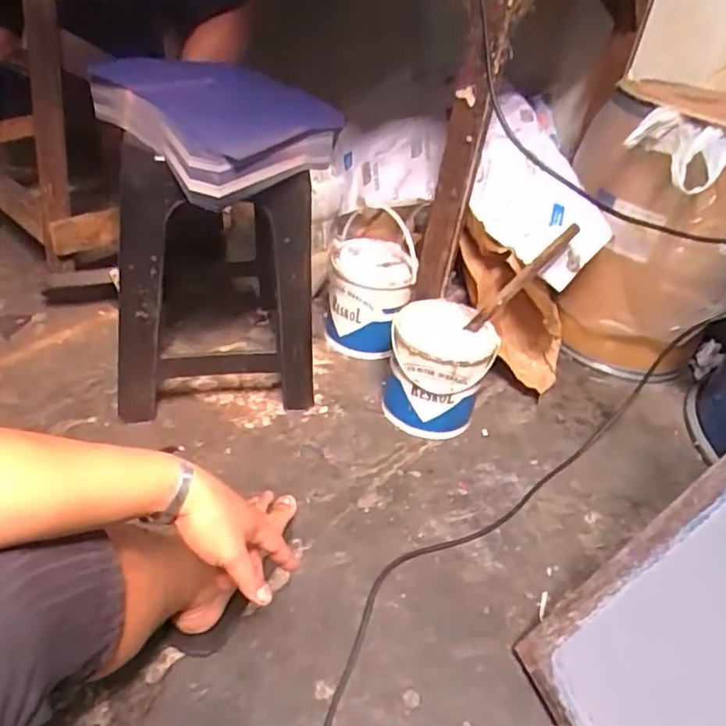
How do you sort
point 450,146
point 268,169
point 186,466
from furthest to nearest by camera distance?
point 450,146, point 268,169, point 186,466

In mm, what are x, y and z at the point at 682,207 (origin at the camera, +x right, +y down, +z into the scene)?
(515, -251, 1006)

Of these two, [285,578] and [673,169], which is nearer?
[285,578]

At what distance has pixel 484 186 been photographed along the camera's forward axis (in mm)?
1029

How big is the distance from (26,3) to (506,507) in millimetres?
1129

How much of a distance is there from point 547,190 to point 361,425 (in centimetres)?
49.6

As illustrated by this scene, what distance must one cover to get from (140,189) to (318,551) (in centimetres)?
56.0

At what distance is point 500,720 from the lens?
73.3 cm

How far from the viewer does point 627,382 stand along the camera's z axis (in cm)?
121.2

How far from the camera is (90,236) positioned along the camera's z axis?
119.4cm

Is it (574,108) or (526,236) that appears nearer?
(526,236)

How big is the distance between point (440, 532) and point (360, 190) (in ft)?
2.13

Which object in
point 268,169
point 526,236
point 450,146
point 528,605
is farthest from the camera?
point 526,236

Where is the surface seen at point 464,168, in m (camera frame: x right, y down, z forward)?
(0.160, -0.309, 0.990)

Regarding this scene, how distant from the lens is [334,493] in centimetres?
97.0

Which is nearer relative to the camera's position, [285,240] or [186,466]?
[186,466]

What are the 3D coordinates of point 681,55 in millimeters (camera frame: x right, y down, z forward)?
(592, -572, 1159)

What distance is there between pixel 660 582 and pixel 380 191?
79.6cm

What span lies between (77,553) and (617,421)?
37.13 inches

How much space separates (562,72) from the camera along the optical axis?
1.13m

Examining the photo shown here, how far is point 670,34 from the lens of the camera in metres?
1.13

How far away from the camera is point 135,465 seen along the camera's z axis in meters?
0.47

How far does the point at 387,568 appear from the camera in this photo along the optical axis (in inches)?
34.43
